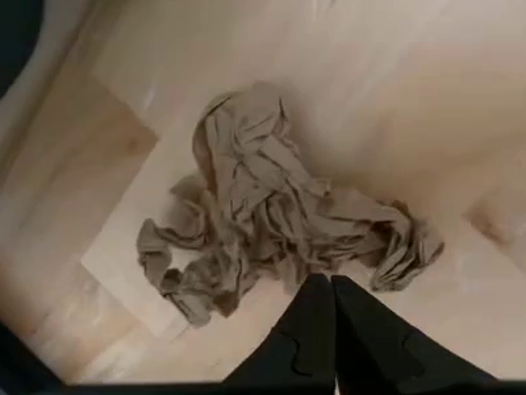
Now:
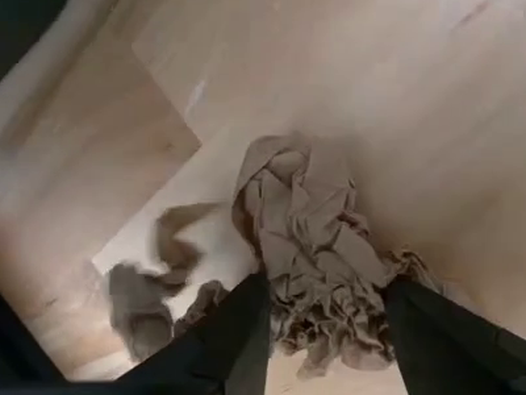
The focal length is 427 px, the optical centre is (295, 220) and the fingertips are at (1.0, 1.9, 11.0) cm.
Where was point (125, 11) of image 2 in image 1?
[84, 45]
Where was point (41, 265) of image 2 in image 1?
[33, 281]
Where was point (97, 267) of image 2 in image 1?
[86, 267]
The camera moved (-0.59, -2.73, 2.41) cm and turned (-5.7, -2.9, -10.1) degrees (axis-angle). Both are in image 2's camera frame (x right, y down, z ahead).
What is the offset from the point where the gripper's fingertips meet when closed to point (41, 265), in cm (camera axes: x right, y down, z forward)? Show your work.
Match in image 1: (33, 281)
Lens distortion: small
With the camera's turn undone = (33, 281) rotated by (5.7, 2.9, 10.1) degrees = (60, 194)
Parallax in y = 194 - 265 = -71 px
Pixels from centre = 194 - 220 = -26 px
Depth = (focal length * move down - pixels from centre * move ahead) / parallax = (427 * (-2.73) - (-26) * 2.41) / (-71) = (-1165.71 - (-62.66)) / (-71) = -1103.05 / (-71) = 15.5 cm
Right of the camera = (x - centre x) * depth / focal length = (41 - 295) * 15.5 / 427 = -9.2 cm
Down from the camera = (y - centre y) * depth / focal length = (265 - 220) * 15.5 / 427 = 1.6 cm
From the fingertips = (right, down, depth) - fingertips = (-9.2, 1.6, 15.5) - (1.0, 1.9, 11.0) = (-10.2, -0.3, 4.5) cm
Would closing now pinch that exact spot? no
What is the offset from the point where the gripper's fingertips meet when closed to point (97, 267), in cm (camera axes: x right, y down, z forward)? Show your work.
Match in image 1: (86, 267)
Lens distortion: small
With the camera's turn undone = (86, 267) rotated by (5.7, 2.9, 10.1) degrees = (111, 189)
Parallax in y = 189 - 267 = -78 px
Pixels from centre = 189 - 220 = -31 px
Depth = (focal length * move down - pixels from centre * move ahead) / parallax = (427 * (-2.73) - (-31) * 2.41) / (-78) = (-1165.71 - (-74.71)) / (-78) = -1091 / (-78) = 14.0 cm
Right of the camera = (x - centre x) * depth / focal length = (97 - 295) * 14.0 / 427 = -6.5 cm
Down from the camera = (y - centre y) * depth / focal length = (267 - 220) * 14.0 / 427 = 1.5 cm
From the fingertips = (right, down, depth) - fingertips = (-6.5, 1.5, 14.0) - (1.0, 1.9, 11.0) = (-7.5, -0.4, 3.0) cm
Would closing now pinch that exact spot? no
